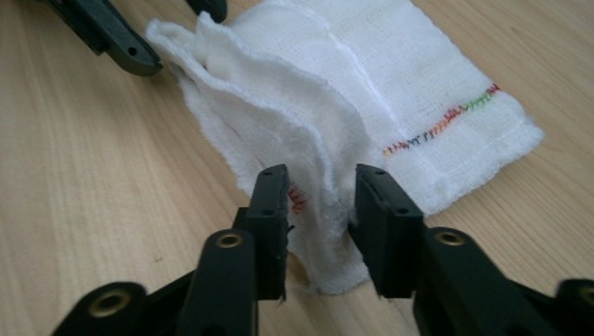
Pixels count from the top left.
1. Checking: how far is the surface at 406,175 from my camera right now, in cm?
Roughly 12.3 centimetres from the viewpoint.
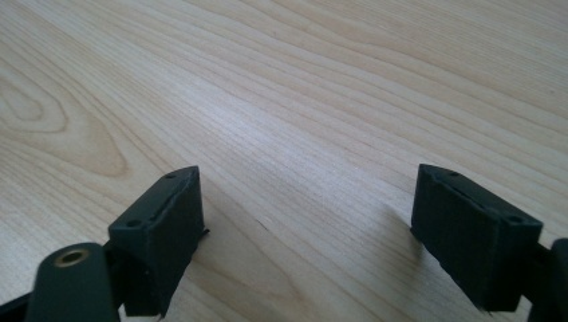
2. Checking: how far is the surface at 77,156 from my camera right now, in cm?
Roughly 11.6 centimetres from the viewpoint.
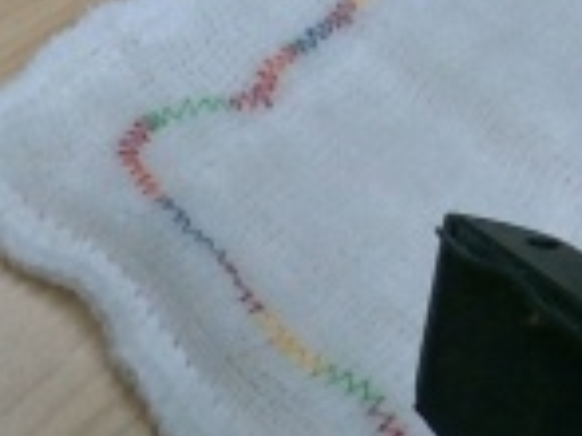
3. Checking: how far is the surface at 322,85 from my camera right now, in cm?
Roughly 17.9 centimetres from the viewpoint.
